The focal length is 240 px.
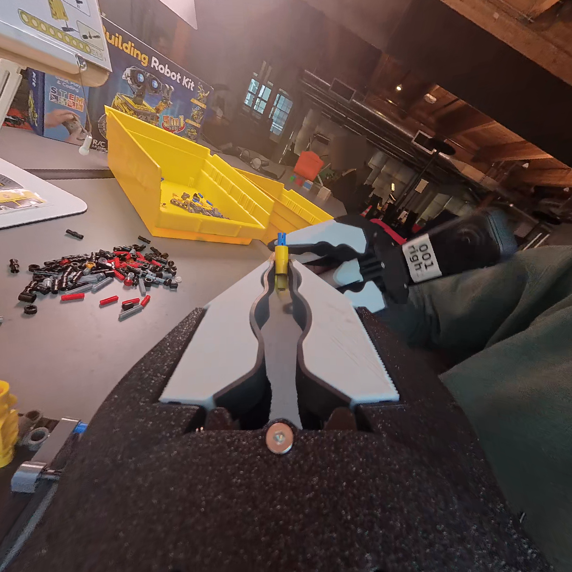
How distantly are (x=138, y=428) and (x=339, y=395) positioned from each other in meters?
0.051

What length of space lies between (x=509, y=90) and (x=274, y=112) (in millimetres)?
3163

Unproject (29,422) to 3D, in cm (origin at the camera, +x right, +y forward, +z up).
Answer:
(-12.3, 11.5, -6.5)

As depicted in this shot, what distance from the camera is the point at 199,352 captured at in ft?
0.251

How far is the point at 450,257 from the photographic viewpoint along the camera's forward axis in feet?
0.671

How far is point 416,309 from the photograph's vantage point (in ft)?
1.245

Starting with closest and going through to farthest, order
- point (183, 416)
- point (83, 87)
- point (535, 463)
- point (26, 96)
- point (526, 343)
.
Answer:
point (183, 416)
point (535, 463)
point (526, 343)
point (83, 87)
point (26, 96)

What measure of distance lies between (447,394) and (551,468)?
21.0 centimetres

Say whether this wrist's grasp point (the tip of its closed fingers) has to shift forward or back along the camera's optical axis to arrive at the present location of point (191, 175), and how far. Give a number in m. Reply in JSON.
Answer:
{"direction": "forward", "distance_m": 0.440}

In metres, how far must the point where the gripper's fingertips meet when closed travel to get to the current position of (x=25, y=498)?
0.163

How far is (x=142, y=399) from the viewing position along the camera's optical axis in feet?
0.207

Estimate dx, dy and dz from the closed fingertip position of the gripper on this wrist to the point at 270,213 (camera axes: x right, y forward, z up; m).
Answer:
(-0.030, 0.313, 0.126)

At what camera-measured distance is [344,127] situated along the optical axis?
491.0 centimetres

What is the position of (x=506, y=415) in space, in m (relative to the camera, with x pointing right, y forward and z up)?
(0.195, 0.212, -0.114)

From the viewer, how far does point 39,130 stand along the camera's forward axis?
444 millimetres

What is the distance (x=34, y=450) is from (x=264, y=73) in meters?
4.605

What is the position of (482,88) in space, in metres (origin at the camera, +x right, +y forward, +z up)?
(2.449, 2.996, 2.464)

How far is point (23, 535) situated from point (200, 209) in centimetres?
47.6

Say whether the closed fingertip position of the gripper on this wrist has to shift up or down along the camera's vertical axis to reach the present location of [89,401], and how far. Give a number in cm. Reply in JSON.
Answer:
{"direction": "down", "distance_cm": 9.3}

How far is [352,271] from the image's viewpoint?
0.716 feet

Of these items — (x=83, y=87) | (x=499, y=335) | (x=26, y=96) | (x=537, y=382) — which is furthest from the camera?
(x=26, y=96)

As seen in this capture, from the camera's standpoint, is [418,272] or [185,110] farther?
[185,110]

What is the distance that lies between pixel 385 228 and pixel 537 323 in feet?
8.428

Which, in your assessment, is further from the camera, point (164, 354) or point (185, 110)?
point (185, 110)

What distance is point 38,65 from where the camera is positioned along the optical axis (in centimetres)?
23.4

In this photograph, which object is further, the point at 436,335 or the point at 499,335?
the point at 436,335

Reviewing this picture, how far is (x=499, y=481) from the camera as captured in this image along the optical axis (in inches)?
7.53
